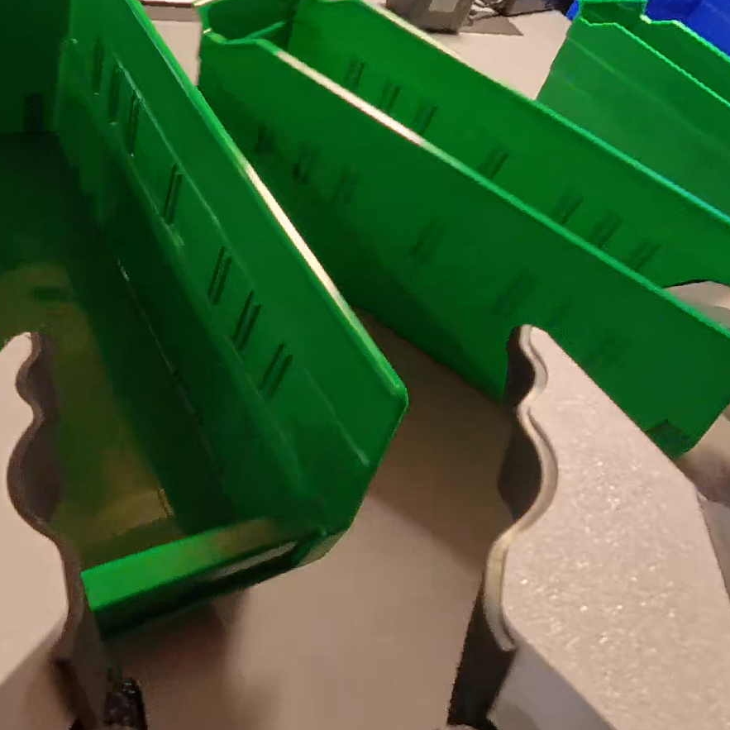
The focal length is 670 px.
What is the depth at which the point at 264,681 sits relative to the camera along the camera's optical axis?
22.2 centimetres

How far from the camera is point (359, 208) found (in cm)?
32.8

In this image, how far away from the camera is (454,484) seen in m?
0.31

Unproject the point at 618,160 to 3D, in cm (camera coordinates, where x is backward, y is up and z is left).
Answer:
(-36.3, 10.2, -12.4)

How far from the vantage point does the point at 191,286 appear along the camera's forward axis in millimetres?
262

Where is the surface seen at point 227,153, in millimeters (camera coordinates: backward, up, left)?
(-232, 73, 50)

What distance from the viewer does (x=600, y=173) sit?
369 millimetres

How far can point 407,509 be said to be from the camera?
11.58 inches

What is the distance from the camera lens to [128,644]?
0.21 meters

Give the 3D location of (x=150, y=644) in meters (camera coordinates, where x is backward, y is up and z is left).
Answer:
(-0.213, -0.095, 0.074)

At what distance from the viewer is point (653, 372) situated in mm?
305

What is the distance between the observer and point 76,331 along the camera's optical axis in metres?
0.28
